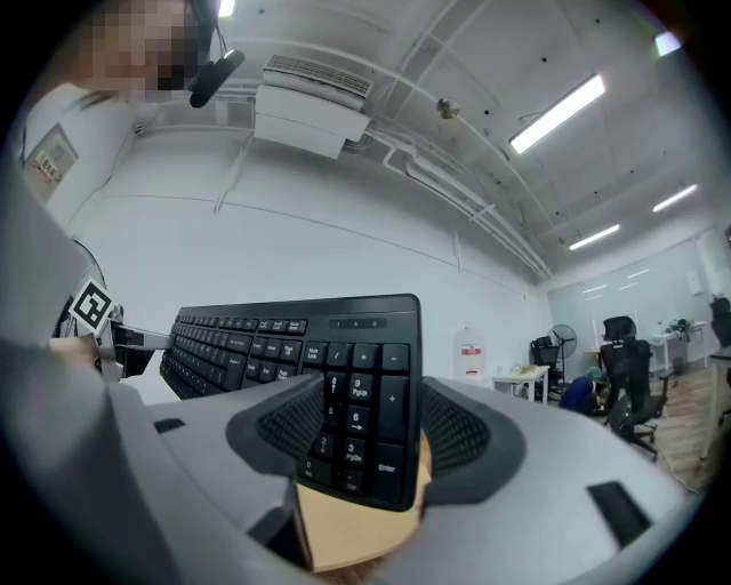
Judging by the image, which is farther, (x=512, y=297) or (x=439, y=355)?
(x=512, y=297)

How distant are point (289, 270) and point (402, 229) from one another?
1275 mm

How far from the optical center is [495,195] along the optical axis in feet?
7.857

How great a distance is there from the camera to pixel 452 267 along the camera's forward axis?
2.026 m

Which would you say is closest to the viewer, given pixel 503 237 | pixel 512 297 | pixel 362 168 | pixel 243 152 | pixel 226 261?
pixel 226 261

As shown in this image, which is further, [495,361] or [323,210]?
[495,361]

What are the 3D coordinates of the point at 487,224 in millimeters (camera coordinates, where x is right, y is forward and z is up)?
(1676, 2040, 975)

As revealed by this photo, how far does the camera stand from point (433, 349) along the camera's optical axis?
1548 millimetres

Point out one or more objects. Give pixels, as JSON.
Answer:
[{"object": "black keyboard", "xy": [263, 337]}]

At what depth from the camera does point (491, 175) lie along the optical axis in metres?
2.239

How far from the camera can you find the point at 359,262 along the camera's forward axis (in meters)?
1.477

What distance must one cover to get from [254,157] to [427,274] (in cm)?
224.0

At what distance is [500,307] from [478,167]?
2.312 meters

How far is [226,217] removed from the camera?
109.2 cm

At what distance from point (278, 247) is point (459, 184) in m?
1.910

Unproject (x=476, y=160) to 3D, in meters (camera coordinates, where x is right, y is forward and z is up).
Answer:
(1.724, 2.046, 2.102)

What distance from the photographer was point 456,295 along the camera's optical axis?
1906mm

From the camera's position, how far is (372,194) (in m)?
1.809
